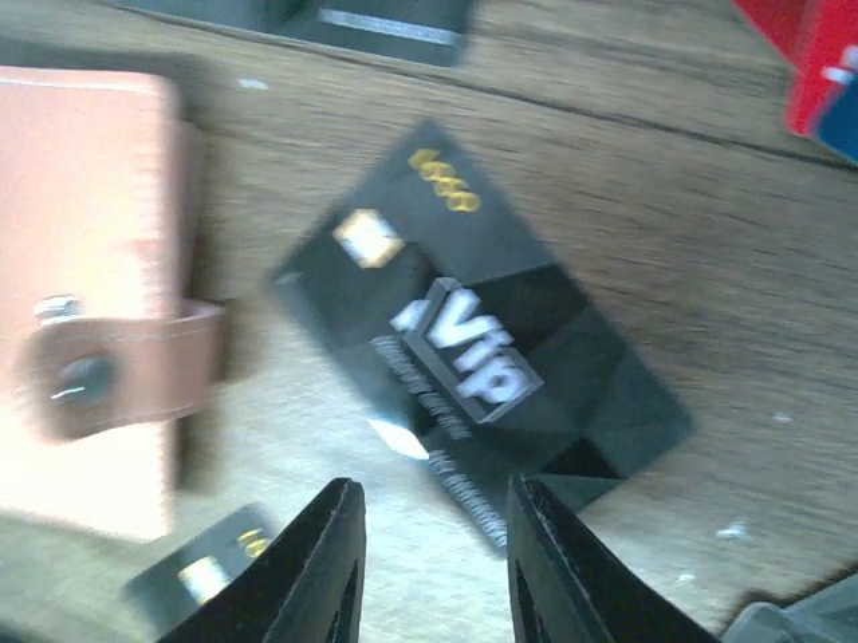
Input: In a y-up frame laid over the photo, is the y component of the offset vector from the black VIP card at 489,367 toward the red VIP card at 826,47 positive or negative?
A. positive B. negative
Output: A
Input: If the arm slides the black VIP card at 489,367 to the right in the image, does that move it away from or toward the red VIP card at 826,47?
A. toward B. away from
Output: A
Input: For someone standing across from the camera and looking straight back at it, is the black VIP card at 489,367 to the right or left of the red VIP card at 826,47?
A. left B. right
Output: B
